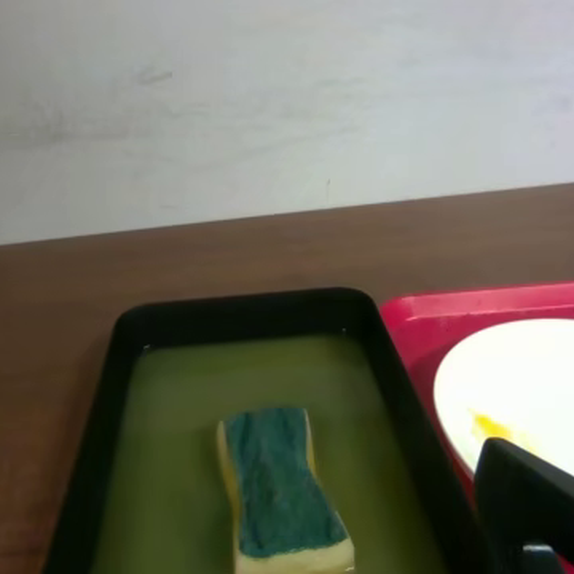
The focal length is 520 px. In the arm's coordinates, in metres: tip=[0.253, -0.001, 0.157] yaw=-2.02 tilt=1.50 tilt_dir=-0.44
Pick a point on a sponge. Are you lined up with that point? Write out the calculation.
Sponge: pixel (292, 541)
Going straight down, the gripper lands: below the image
Gap right in the image ≈ 0.017 m
Gap up in the image ≈ 0.077 m
Image right, in the arm's axes = (cos(yaw), sin(yaw)) = (cos(-2.02), sin(-2.02)) = (-0.434, -0.901)
Image up, in the arm's axes = (-sin(yaw), cos(yaw)) = (0.901, -0.434)
Move = gap right · image right + gap up · image up = 0.017 · (-0.434, -0.901) + 0.077 · (0.901, -0.434) = (0.062, -0.049) m
New position = tip + move = (0.253, -0.001) + (0.062, -0.049) = (0.315, -0.050) m
Distance to move = √(0.062² + (-0.049)²) = 0.079 m
Lined up (within 0.02 m)? 0.079 ≥ 0.02, so no
